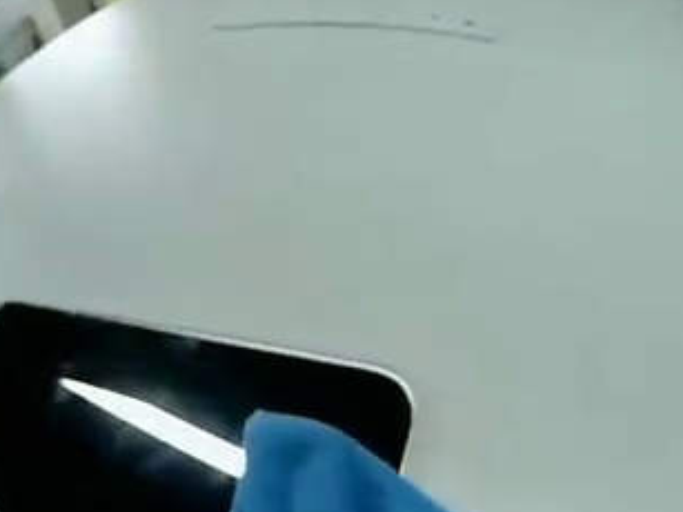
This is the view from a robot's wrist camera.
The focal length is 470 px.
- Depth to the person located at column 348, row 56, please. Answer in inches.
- No person in view, so I can't say.
